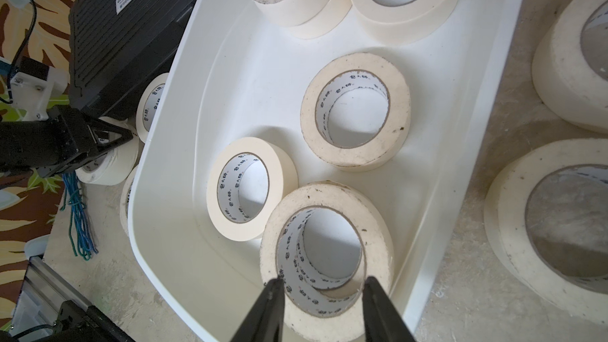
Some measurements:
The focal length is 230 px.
- Which horizontal way, in image terms, does the masking tape roll at pixel x=358, y=70 need to be moved to align with the gripper? Return JSON.
- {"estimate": "left"}
- the move from the masking tape roll at pixel x=358, y=70 to the art tape roll at pixel x=325, y=318 in camera left/right, up/down, forward/back? (Unit: inches) Positive means left and down and forward. Return JSON.
- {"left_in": 1.5, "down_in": 8.0, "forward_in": -2.7}
